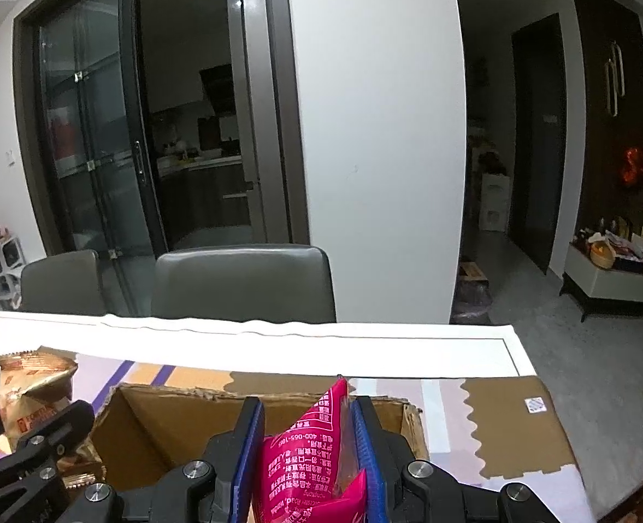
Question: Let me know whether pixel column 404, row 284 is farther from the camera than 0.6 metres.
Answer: yes

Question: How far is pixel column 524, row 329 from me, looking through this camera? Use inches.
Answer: approx. 65 inches

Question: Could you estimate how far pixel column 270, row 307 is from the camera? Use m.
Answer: approx. 0.60 metres

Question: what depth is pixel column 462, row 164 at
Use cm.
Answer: approx. 112 centimetres

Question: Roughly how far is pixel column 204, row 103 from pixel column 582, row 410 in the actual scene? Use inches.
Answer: approx. 158 inches

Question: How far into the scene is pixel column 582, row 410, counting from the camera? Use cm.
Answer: approx. 107 centimetres

